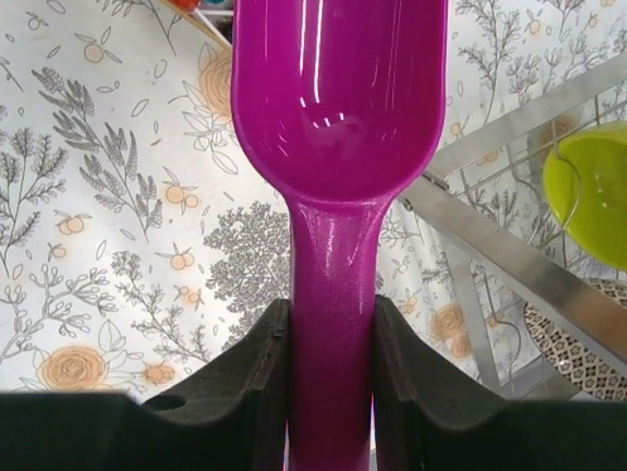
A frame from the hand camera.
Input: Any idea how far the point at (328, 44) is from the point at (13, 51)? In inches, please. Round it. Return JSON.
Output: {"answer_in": 8}
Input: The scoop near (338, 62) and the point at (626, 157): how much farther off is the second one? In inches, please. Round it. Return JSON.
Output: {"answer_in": 8}
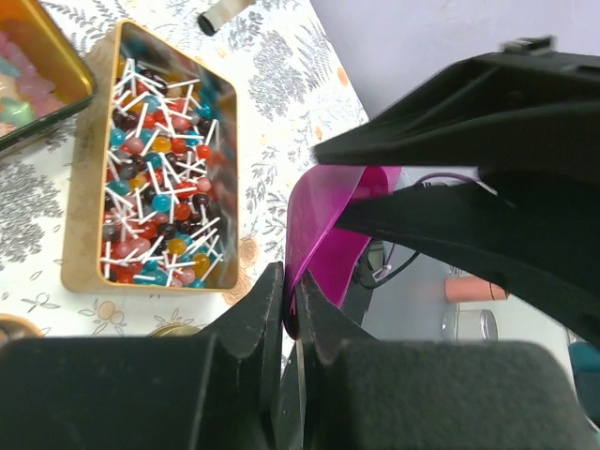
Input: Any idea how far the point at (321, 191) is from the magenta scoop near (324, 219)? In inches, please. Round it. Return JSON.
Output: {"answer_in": 1}
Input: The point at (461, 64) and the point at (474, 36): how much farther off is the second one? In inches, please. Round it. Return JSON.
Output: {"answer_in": 18}
